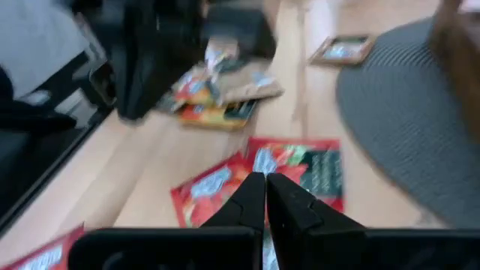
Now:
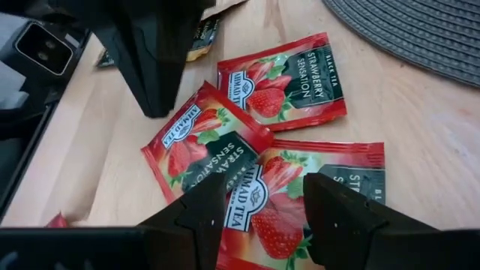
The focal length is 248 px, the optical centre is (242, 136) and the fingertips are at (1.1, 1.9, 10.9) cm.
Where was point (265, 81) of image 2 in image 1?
[285, 164]
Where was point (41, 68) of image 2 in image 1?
[99, 94]
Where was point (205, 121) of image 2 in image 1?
[232, 184]
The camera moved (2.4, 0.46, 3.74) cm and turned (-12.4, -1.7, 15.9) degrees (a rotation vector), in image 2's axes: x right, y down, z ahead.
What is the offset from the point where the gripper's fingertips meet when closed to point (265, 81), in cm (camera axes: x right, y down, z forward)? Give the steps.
Match in image 1: (285, 164)
Lens distortion: small
Corrected for the turn = (285, 164) rotated by (12.4, 1.7, -15.9) degrees = (291, 97)
Parallax in x = 291 - 265 = 26 px
Pixels from centre = 291 - 242 = 49 px
Depth = (focal length × move right - pixels from centre × move ahead) / parallax = (248 × 2.4 - 49 × 3.74) / 26 = (595.2 - 183.26) / 26 = 411.94 / 26 = 15.8 cm
Right of the camera = (x - centre x) × depth / focal length = (265 - 242) × 15.8 / 248 = 1.5 cm
Down from the camera = (y - centre y) × depth / focal length = (81 - 136) × 15.8 / 248 = -3.5 cm
From the fingertips = (right, down, depth) - fingertips = (1.5, -3.5, 15.8) - (1.1, 1.9, 10.9) = (0.4, -5.4, 4.9) cm
Is that point where the fingertips would close? no
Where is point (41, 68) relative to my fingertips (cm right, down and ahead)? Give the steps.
Match in image 1: (99, 94)
Lens distortion: small
Corrected for the turn = (99, 94) rotated by (12.4, 1.7, -15.9) degrees = (89, 80)
Parallax in x = 89 - 41 = 48 px
Pixels from centre = 89 - 242 = -153 px
Depth = (focal length × move right - pixels from centre × move ahead) / parallax = (248 × 2.4 - (-153) × 3.74) / 48 = (595.2 - (-572.22)) / 48 = 1167.42 / 48 = 24.3 cm
Right of the camera ≈ -20.0 cm
Down from the camera ≈ -6.8 cm
From the fingertips = (right, down, depth) - fingertips = (-20.0, -6.8, 24.3) - (1.1, 1.9, 10.9) = (-21.1, -8.7, 13.4) cm
Is that point where the fingertips would close? no
